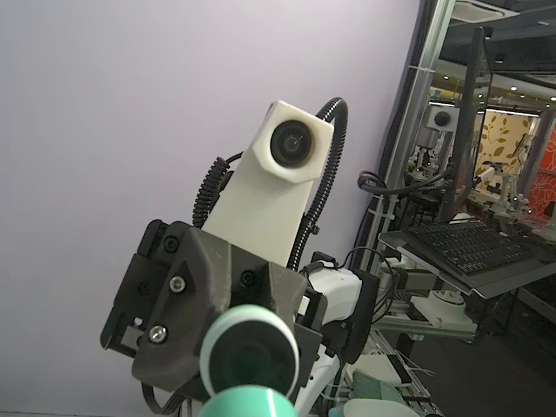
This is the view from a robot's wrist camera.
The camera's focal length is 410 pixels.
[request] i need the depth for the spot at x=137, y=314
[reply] 19.5 cm.
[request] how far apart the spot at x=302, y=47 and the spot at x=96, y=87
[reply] 32.1 cm.
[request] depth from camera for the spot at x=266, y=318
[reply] 11.0 cm.
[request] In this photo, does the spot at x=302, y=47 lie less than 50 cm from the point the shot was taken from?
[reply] No.
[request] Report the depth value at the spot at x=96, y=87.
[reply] 59.6 cm.
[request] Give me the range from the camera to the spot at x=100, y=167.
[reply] 62.9 cm.
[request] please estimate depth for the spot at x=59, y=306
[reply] 67.7 cm.
